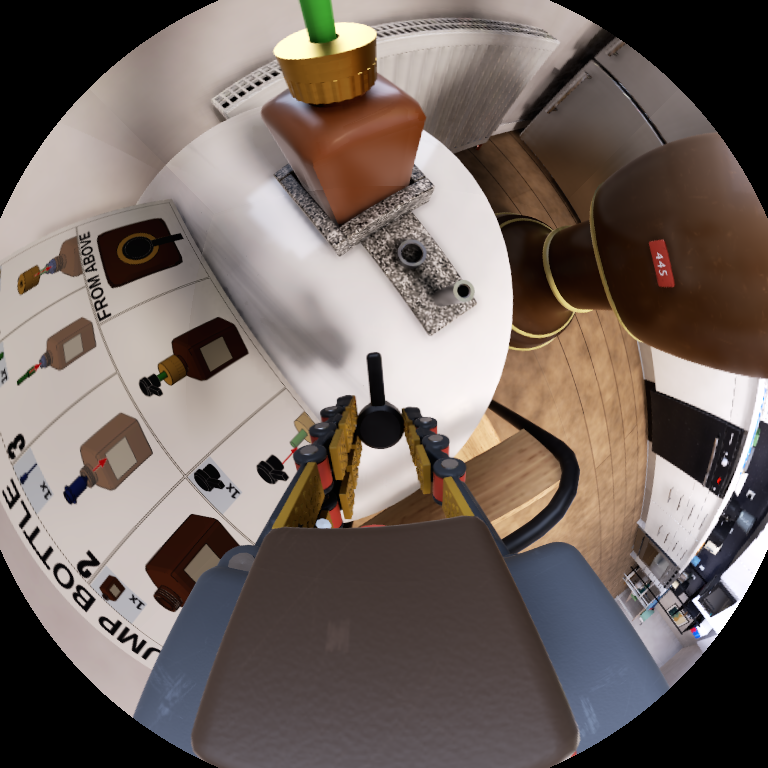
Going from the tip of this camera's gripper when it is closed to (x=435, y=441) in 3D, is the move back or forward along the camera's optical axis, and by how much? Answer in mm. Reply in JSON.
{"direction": "back", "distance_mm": 40}

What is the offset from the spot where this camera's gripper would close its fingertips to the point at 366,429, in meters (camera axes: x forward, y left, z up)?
(0.004, 0.010, 0.002)

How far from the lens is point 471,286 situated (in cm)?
16.1

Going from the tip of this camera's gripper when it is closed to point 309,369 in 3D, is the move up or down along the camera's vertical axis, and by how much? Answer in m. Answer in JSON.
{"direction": "up", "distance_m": 0.047}

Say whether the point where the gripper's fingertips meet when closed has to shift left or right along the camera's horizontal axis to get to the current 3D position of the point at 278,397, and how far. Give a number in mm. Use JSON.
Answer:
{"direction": "left", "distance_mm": 101}

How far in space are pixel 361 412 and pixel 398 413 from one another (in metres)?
0.025

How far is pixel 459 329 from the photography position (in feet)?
0.794

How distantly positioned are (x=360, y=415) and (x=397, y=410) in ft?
0.084

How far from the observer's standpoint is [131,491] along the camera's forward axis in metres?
0.101

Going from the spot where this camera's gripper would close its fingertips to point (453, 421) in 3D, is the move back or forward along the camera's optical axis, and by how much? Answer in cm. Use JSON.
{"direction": "forward", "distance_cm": 10.1}

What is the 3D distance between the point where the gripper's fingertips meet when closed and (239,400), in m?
0.132

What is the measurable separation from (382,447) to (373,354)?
6.5cm

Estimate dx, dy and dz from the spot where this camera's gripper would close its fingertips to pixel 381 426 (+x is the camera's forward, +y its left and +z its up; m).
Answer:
(0.004, 0.000, 0.004)

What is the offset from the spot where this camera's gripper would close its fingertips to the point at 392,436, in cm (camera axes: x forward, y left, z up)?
(0.6, -0.8, -0.4)

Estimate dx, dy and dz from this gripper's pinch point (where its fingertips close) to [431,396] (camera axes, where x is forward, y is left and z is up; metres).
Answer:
(0.093, -0.051, 0.020)

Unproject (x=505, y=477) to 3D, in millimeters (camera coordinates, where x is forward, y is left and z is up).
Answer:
(268, -148, -114)

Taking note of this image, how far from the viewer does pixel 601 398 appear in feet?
3.442

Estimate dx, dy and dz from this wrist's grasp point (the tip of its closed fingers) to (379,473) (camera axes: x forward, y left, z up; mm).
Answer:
(115, 3, -72)

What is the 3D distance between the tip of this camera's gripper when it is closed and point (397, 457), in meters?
0.122

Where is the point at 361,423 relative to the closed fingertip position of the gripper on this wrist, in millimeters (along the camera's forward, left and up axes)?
(3, 13, 6)
